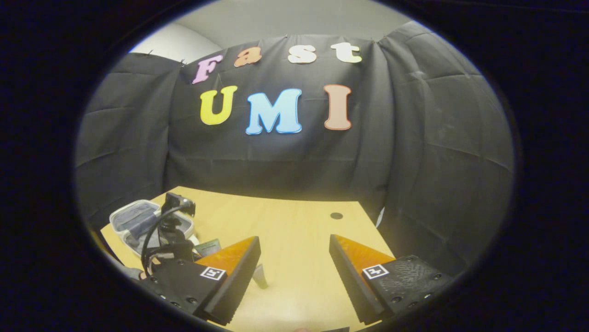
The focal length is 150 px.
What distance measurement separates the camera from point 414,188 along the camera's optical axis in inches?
20.67

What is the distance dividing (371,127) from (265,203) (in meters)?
0.70

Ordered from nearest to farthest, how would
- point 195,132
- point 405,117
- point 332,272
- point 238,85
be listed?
point 332,272, point 405,117, point 238,85, point 195,132

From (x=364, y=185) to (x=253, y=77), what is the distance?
3.323ft

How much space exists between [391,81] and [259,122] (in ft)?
2.88

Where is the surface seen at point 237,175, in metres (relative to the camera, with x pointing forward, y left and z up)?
(0.860, 0.358, -0.039)

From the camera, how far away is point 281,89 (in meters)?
0.73

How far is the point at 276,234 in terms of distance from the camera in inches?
17.69

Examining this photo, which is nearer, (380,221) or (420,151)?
(420,151)

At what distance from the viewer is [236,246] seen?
0.382 feet

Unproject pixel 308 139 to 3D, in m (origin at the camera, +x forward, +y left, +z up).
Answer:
(0.772, -0.070, 0.185)

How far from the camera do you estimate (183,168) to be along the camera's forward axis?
902 millimetres

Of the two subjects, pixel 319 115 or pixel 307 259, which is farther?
pixel 319 115

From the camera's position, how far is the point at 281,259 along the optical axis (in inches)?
13.11

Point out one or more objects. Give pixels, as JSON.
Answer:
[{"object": "suitcase", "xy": [133, 221]}]

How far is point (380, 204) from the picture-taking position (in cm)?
76.6

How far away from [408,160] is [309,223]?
59.0 centimetres

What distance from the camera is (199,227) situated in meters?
0.43
